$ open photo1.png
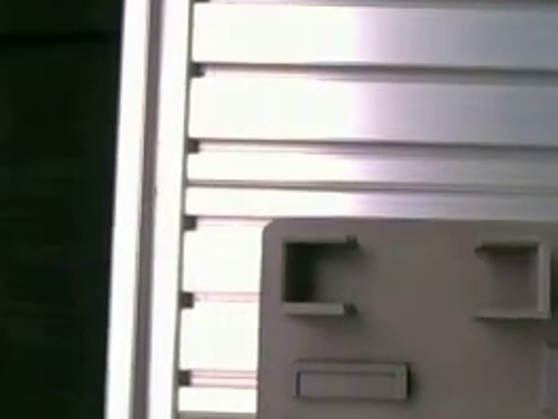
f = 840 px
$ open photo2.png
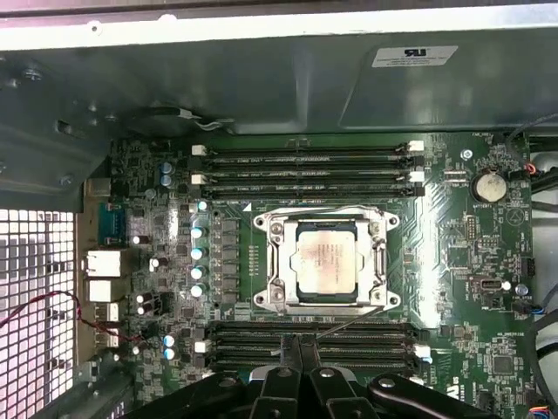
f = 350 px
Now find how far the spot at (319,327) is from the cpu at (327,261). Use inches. 1.9 inches
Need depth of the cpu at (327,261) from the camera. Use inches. 9.5 inches
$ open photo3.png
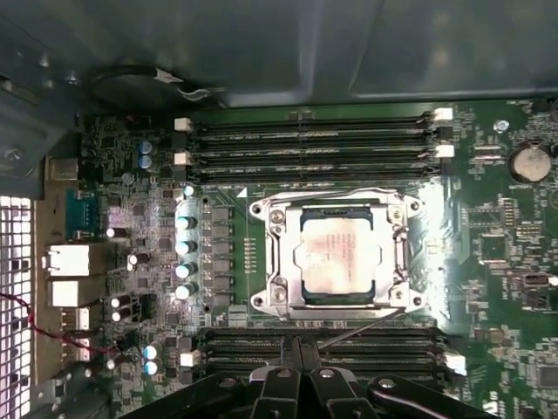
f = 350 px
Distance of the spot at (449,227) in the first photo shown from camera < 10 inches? no
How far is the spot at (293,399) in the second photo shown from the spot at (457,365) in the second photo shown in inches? 8.1 inches
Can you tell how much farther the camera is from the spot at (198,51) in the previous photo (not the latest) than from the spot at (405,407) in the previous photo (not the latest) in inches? 1.4 inches
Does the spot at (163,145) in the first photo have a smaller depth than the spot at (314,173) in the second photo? no
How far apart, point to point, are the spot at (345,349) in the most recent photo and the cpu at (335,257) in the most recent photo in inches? 2.1 inches
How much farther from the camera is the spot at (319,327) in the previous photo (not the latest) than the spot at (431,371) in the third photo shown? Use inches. 1.9 inches
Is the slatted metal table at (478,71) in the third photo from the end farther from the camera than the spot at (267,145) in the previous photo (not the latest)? yes
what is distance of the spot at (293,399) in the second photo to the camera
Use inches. 3.7 inches
